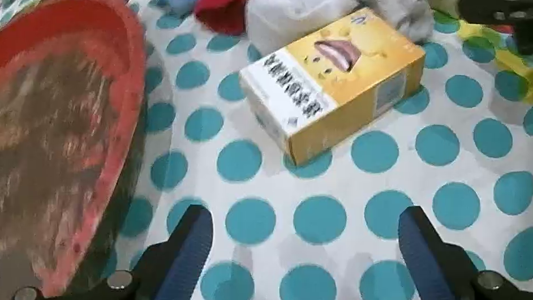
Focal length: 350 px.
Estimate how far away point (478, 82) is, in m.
0.192
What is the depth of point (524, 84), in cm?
18.5
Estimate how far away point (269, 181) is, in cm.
17.0
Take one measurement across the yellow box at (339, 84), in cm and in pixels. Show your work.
Physical size ≈ 5.8 cm
Edge pixels: (311, 33), (363, 127)
Size in pixels = √((363 − 311)² + (127 − 33)²) = 107 px
